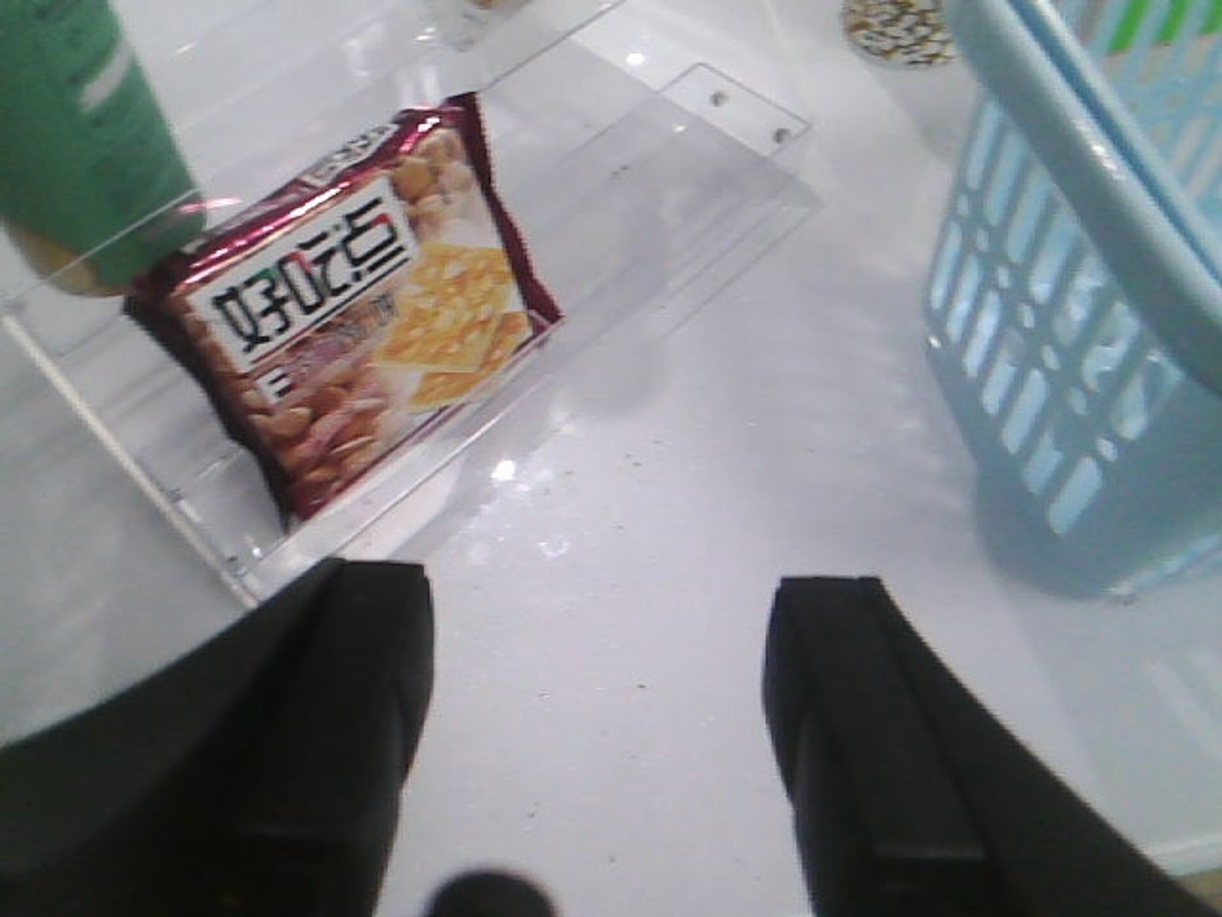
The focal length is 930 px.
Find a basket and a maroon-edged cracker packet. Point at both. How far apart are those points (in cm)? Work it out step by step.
Basket: at (1075, 297), depth ≈ 30.6 cm
Maroon-edged cracker packet: at (350, 310), depth ≈ 35.3 cm
Difference in the image plane ≈ 24.9 cm
Depth difference = 35.3 - 30.6 = 4.7 cm
Straight-line distance = √(difference in the image plane² + depth difference²) = √(24.9² + 4.7²) = 25.3 cm
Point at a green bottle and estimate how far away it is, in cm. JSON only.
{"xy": [90, 163], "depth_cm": 30.4}
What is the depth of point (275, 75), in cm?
56.6
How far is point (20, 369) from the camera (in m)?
0.457
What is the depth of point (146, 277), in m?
0.325
